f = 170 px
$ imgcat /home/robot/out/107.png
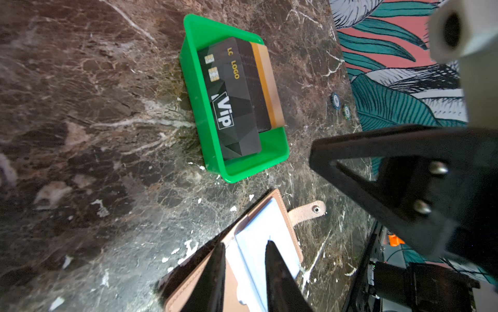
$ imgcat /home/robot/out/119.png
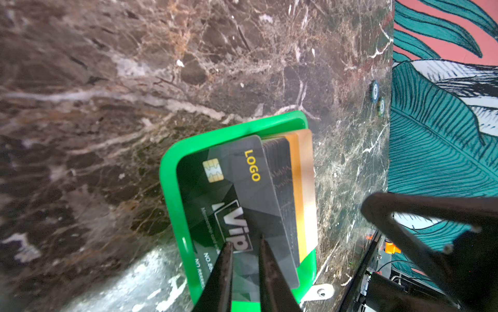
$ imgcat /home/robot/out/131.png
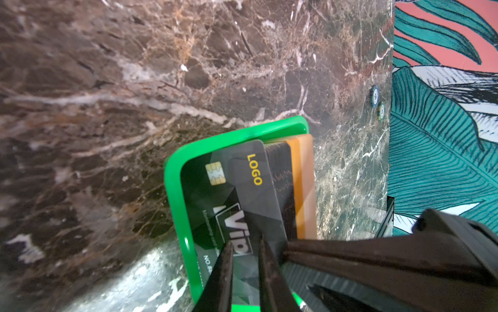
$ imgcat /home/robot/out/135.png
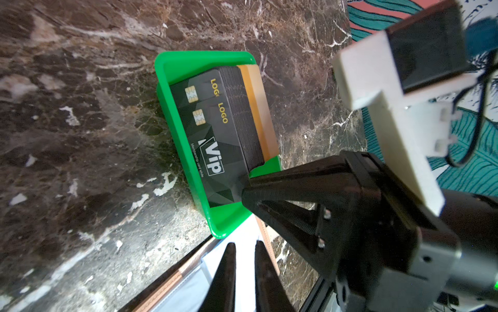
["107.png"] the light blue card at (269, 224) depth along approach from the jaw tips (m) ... 0.086
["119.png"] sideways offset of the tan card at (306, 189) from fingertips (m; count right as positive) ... 0.043
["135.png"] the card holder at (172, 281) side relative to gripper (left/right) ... left
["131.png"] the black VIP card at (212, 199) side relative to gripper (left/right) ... left
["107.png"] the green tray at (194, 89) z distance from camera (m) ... 0.152
